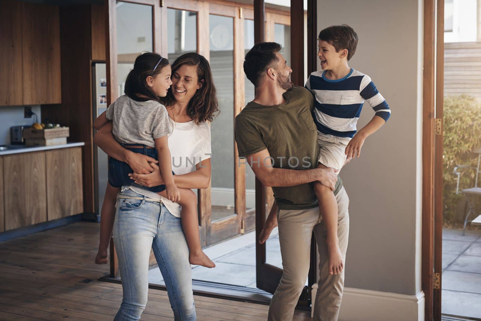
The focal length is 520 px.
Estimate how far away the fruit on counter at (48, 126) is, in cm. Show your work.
Endpoints: (31, 127), (66, 127)
True size ≈ 40.2 cm
Size in pixels = 66 - 31 = 35 px
Distance from the camera = focal length × true size / size in pixels = 520 × 40.2 / 35 = 597.3 cm
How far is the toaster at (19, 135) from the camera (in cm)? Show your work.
Endpoints: (10, 127), (31, 127)
True size ≈ 23.5 cm
Size in pixels = 31 - 10 = 21 px
Distance from the camera = focal length × true size / size in pixels = 520 × 23.5 / 21 = 581.9 cm
